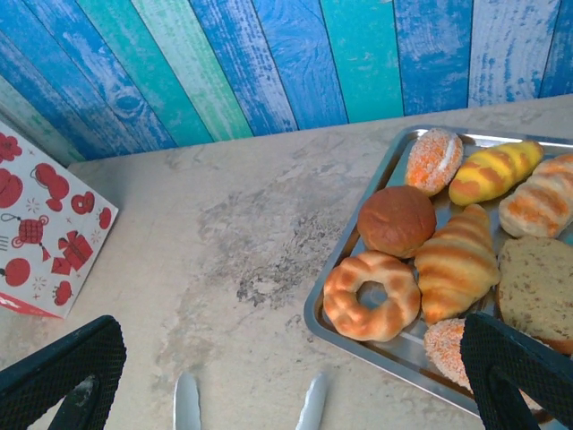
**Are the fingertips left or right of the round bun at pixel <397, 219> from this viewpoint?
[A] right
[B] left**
B

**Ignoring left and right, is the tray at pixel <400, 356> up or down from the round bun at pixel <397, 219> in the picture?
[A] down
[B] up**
A

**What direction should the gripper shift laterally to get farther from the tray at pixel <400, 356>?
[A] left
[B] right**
A

